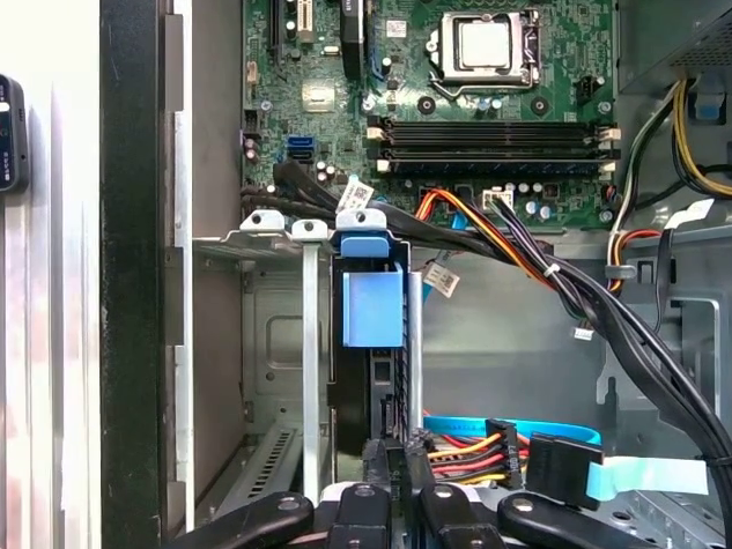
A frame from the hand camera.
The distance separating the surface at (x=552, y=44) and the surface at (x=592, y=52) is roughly 2.8 centimetres.
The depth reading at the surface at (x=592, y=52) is 30.5 centimetres.
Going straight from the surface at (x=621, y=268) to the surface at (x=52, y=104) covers 39.3 centimetres.
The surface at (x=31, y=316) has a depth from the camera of 31.6 centimetres.
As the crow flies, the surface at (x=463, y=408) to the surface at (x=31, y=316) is 30.8 centimetres.
